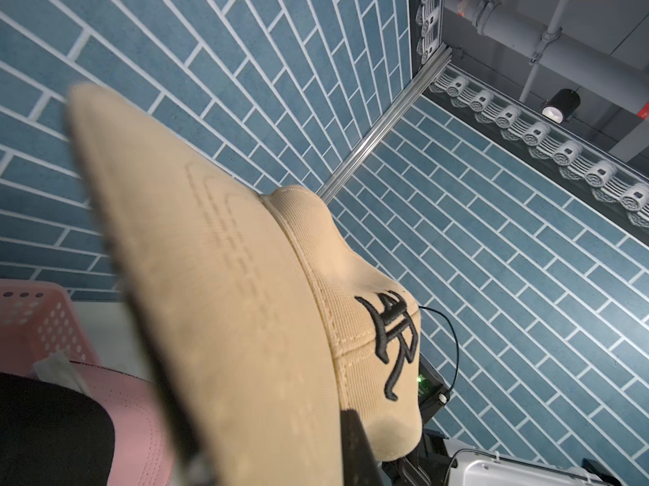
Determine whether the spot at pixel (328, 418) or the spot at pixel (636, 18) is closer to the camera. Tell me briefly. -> The spot at pixel (328, 418), it seems.
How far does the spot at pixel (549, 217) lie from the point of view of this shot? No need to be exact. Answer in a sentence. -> It's roughly 62 cm from the lens.
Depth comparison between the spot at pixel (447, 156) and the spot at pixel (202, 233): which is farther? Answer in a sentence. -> The spot at pixel (447, 156) sits farther back.
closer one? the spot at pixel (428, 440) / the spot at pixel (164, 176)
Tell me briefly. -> The spot at pixel (164, 176).
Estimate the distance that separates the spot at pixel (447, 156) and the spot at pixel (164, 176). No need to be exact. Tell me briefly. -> About 78 cm apart.
